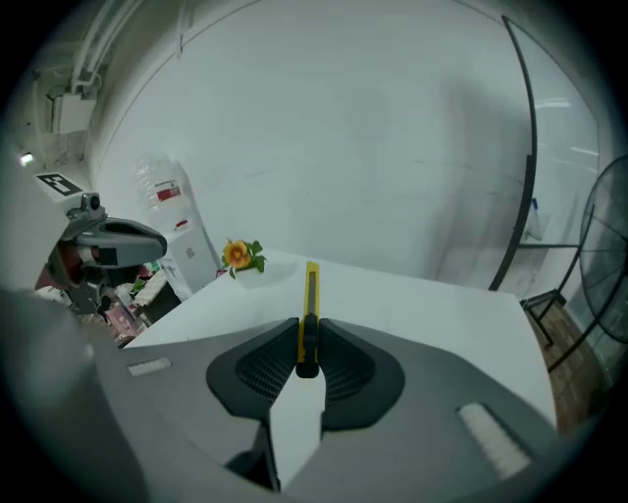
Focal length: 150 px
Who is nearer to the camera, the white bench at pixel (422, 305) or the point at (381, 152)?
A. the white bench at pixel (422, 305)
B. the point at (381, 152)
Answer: A
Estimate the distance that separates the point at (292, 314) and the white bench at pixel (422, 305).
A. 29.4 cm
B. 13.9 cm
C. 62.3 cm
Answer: A
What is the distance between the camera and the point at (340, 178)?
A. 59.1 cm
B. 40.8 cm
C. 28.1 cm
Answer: A
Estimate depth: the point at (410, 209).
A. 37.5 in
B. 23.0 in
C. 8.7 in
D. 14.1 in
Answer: B
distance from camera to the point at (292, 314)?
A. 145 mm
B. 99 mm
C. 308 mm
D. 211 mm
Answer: C
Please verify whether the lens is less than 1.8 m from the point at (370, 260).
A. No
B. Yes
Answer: B
